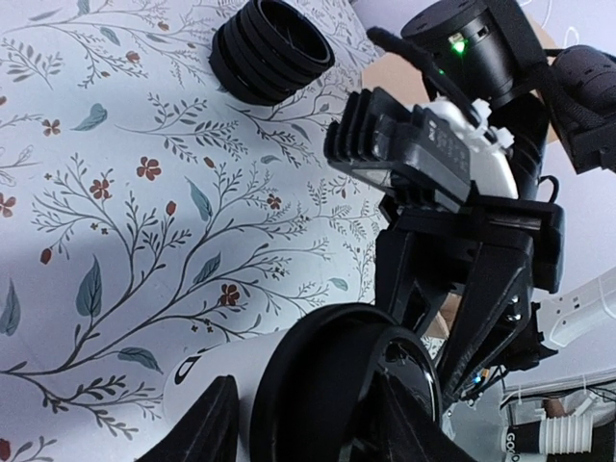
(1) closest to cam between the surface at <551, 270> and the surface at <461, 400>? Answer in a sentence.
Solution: Of the two, the surface at <551, 270> and the surface at <461, 400>, the one nearest the camera is the surface at <551, 270>.
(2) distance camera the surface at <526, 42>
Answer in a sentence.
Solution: The camera sees the surface at <526, 42> at a depth of 12.8 cm.
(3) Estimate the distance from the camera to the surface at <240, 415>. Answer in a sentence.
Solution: The depth of the surface at <240, 415> is 8.3 cm.
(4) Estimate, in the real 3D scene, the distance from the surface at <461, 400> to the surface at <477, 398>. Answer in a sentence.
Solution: A straight line from the surface at <461, 400> to the surface at <477, 398> would be 9.1 cm long.
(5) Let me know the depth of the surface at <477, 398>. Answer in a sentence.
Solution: The camera sees the surface at <477, 398> at a depth of 46.9 cm.
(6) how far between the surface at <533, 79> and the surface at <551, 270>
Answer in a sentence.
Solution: Measured in 3D, the distance from the surface at <533, 79> to the surface at <551, 270> is 10.5 cm.
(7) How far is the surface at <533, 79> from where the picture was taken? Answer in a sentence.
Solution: The surface at <533, 79> appears at a camera distance of 14.0 cm.
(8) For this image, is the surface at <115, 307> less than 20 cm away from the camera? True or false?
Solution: True.
